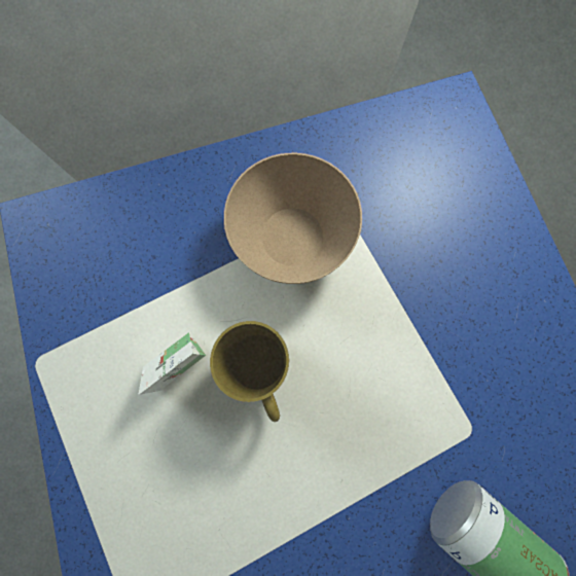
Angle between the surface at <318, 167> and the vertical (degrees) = 13
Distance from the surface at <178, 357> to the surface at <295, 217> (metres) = 0.231
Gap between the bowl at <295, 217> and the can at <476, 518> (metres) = 0.269
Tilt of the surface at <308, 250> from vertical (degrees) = 90
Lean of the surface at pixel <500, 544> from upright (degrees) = 83
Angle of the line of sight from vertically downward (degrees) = 12
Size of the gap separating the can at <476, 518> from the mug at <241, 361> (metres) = 0.199
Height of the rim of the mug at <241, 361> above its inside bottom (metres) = 0.094
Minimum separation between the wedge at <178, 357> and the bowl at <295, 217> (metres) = 0.108
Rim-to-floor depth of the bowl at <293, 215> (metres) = 0.071
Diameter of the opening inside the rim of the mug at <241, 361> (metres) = 0.072
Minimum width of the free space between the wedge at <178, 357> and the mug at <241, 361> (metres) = 0.026
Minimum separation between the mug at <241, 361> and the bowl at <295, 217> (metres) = 0.050
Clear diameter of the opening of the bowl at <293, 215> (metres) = 0.152
